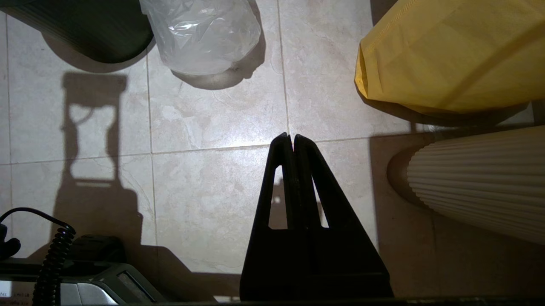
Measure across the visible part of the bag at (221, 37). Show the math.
Physical size: about 17.5 cm
Endpoints: (155, 37), (259, 37)
Apparent size = 259 - 155 = 104 px
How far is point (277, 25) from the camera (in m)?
0.617
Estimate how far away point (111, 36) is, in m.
0.516
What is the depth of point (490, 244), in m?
0.611
